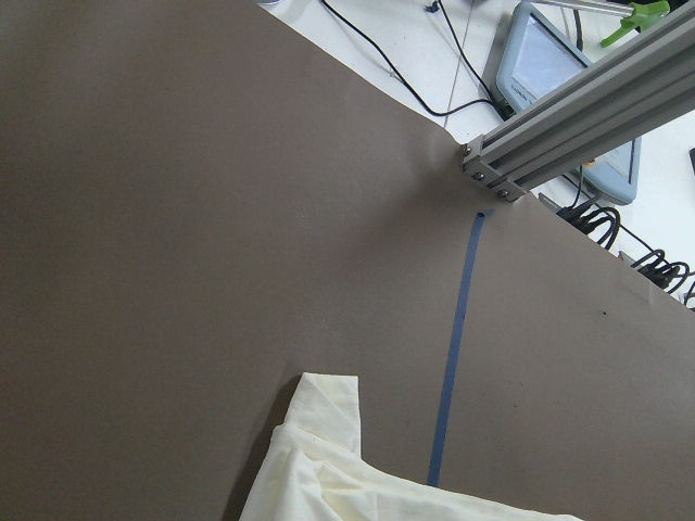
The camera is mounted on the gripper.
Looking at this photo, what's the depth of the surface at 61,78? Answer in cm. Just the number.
30.7
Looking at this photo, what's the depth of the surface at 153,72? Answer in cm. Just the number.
33.9
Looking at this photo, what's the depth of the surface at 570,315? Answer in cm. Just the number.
49.7
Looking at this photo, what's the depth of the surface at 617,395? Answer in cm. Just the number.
49.9
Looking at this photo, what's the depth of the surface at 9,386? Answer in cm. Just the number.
25.0
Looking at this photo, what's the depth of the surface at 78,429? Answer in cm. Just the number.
26.0
